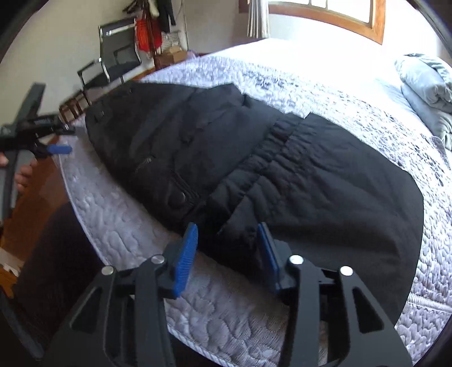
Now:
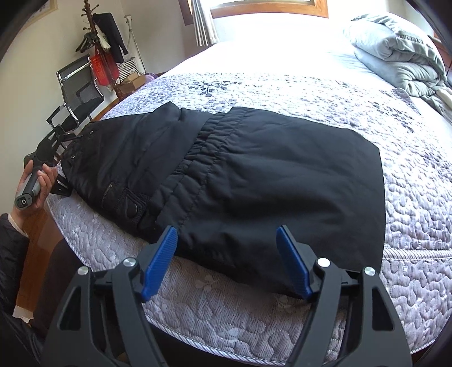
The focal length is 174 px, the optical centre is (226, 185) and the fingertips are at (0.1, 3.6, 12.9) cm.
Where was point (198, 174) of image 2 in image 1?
[279, 180]
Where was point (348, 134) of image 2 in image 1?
[407, 178]
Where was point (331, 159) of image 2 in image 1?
[397, 200]
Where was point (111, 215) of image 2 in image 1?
[139, 193]
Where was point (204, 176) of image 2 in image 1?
[285, 184]
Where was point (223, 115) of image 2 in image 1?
[300, 118]
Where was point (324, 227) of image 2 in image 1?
[383, 267]
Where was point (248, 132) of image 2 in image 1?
[330, 147]
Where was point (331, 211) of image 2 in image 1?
[392, 253]
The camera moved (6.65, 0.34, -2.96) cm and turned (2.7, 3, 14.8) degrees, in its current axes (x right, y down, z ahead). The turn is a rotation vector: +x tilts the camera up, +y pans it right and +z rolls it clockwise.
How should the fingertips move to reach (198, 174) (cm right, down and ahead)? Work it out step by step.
Same point in image 1: (279, 180)
Lens distortion: small
Corrected for the turn = (279, 180) rotated by (-2.7, -3, -14.8) degrees = (267, 176)
Parallax in x = 267 - 198 = 69 px
Pixels from centre = 267 - 226 = 41 px
Depth = (focal length * move right - pixels from centre * move ahead) / parallax = (174 * 6.65 - 41 * (-2.96)) / 69 = (1157.1 - (-121.36)) / 69 = 1278.46 / 69 = 18.5 cm
Right of the camera = (x - centre x) * depth / focal length = (198 - 226) * 18.5 / 174 = -3.0 cm
Down from the camera = (y - centre y) * depth / focal length = (174 - 185) * 18.5 / 174 = -1.2 cm
From the fingertips = (right, down, depth) - fingertips = (-3.0, -1.2, 18.5) - (0.1, 3.6, 12.9) = (-3.1, -4.8, 5.6) cm
Between the fingers? no
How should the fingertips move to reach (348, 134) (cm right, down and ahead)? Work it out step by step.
Same point in image 1: (407, 178)
Lens distortion: too large to triangulate
Depth ~ 17.2 cm
Right of the camera ~ 15.2 cm
Down from the camera ~ -6.3 cm
From the fingertips = (right, down, depth) - fingertips = (15.2, -6.3, 17.2) - (0.1, 3.6, 12.9) = (15.1, -9.9, 4.3) cm
Between the fingers? no
